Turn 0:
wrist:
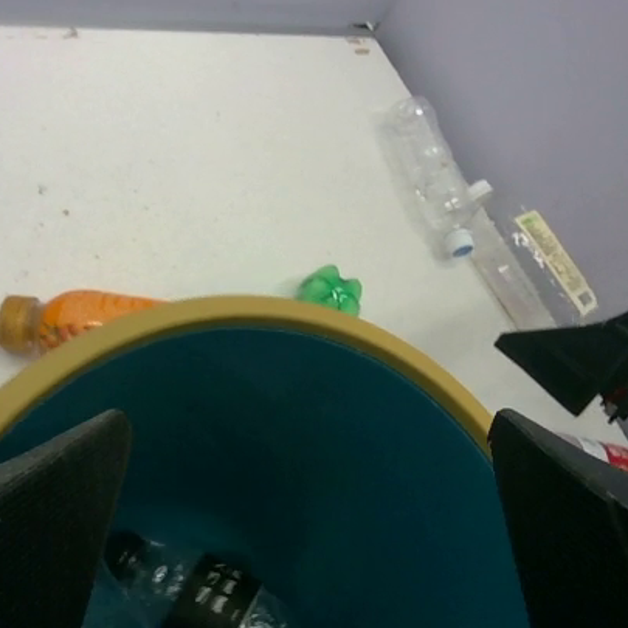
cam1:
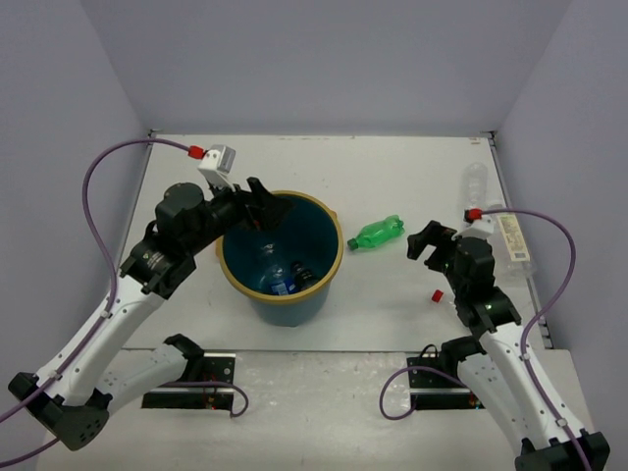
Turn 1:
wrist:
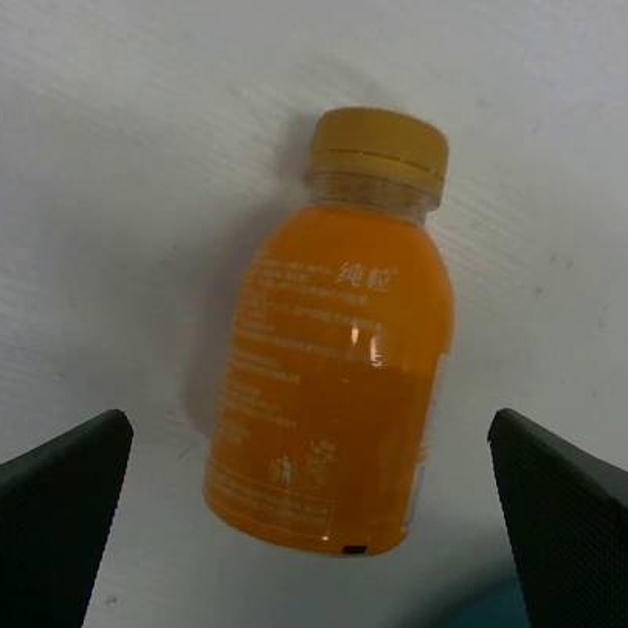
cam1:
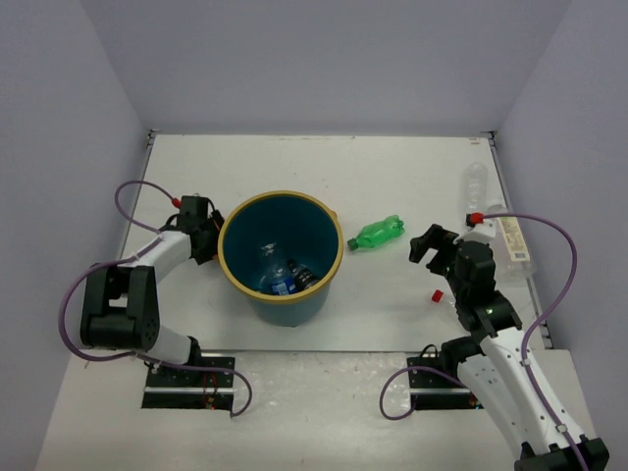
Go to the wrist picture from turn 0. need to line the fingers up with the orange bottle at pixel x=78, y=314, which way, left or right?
left
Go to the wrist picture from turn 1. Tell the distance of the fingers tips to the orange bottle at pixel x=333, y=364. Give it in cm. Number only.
2.3
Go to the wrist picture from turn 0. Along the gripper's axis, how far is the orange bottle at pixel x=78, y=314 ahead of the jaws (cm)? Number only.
21.7
